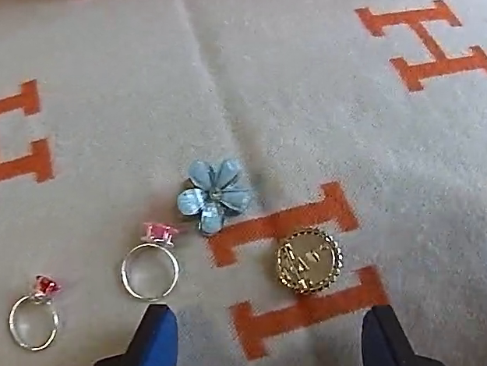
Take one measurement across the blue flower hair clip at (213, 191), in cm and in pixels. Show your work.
Physical span ≈ 2.0 cm
Edge pixels: (189, 216), (240, 165)
Span in the image = √((240 - 189)² + (216 - 165)²) = 72 px
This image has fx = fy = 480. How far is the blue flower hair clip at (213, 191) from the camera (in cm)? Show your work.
Distance = focal length × physical span / span in the image = 480 × 2.0 / 72 = 13.3 cm
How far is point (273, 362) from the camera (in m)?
0.128
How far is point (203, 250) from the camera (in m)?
0.139
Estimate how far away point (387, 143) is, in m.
0.158
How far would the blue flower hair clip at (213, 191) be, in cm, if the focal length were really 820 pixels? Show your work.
Distance = focal length × physical span / span in the image = 820 × 2.0 / 72 = 22.8 cm
